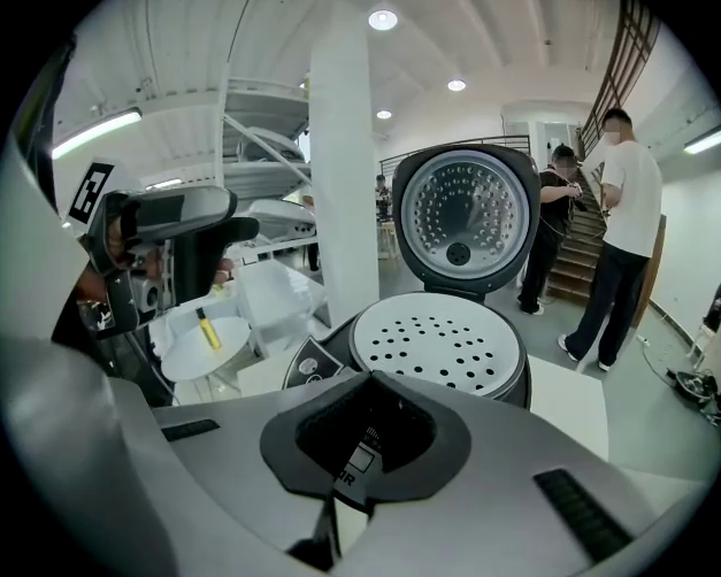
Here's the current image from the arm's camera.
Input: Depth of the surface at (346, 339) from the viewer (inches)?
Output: 9.2
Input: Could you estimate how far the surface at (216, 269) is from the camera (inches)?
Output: 6.6
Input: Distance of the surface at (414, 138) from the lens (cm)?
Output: 505.7
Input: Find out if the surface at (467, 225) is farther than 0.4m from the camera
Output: no
